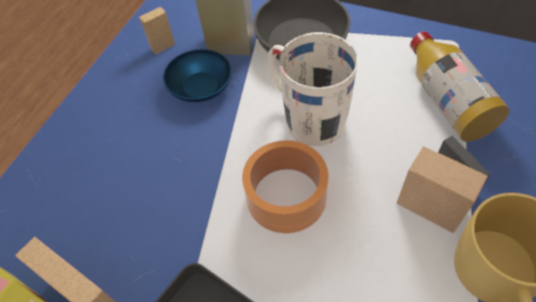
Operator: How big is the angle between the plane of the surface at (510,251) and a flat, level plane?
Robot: 0°
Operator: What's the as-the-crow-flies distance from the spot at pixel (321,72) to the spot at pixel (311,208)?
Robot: 0.188 m
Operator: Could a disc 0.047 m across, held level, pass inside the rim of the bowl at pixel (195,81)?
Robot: yes
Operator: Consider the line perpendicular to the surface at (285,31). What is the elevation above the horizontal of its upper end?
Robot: 90°
